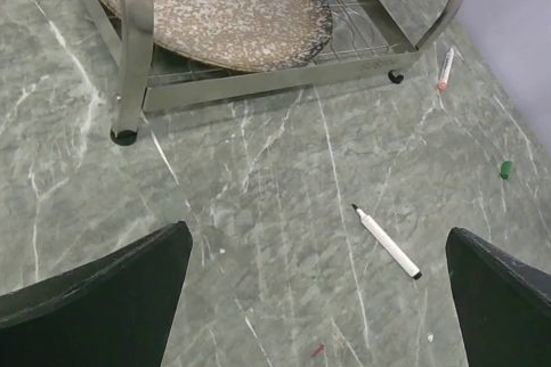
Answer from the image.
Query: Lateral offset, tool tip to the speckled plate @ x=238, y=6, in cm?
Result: Approximately 10.8 cm left.
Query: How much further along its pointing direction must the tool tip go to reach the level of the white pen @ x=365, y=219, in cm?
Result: About 21.1 cm, forward only.
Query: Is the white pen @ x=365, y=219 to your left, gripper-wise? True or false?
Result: False.
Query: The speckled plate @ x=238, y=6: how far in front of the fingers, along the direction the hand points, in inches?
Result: About 15.4 in, forward only.
